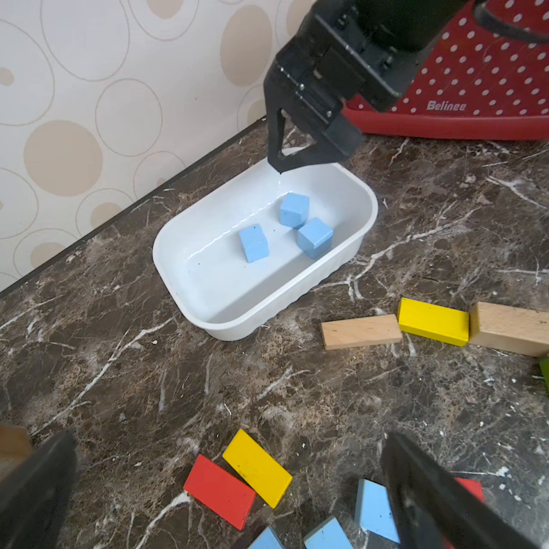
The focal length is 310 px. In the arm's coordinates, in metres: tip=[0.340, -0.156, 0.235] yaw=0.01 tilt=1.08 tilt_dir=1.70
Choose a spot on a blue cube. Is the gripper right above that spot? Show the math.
Blue cube: pixel (313, 235)
Spot straight below the gripper: (283, 479)
Gap right in the picture ~ 0.060 m
Gap up in the picture ~ 0.229 m
Picture right, in the arm's axes = (cos(yaw), sin(yaw)) = (cos(0.01), sin(0.01)) = (1.000, 0.010)
Picture up, in the arm's axes = (-sin(yaw), cos(yaw)) = (-0.010, 1.000)
Move = gap right * picture right + gap up * picture up = 0.060 * (1.000, 0.010) + 0.229 * (-0.010, 1.000) = (0.058, 0.230) m
New position = tip + move = (0.340, -0.156) + (0.058, 0.230) = (0.398, 0.074) m
Length of the move = sqrt(0.058**2 + 0.230**2) = 0.237 m
Lined up (within 0.02 m)? 0.237 >= 0.02, so no
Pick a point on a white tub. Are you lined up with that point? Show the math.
White tub: pixel (228, 292)
Spot straight below the gripper: (283, 479)
Gap right in the picture ~ -0.050 m
Gap up in the picture ~ 0.188 m
Picture right, in the arm's axes = (cos(yaw), sin(yaw)) = (cos(0.01), sin(0.01)) = (1.000, 0.010)
Picture up, in the arm's axes = (-sin(yaw), cos(yaw)) = (-0.010, 1.000)
Move = gap right * picture right + gap up * picture up = -0.050 * (1.000, 0.010) + 0.188 * (-0.010, 1.000) = (-0.052, 0.188) m
New position = tip + move = (0.340, -0.156) + (-0.052, 0.188) = (0.288, 0.032) m
Length of the move = sqrt((-0.052)**2 + 0.188**2) = 0.195 m
Lined up (within 0.02 m)? 0.195 >= 0.02, so no
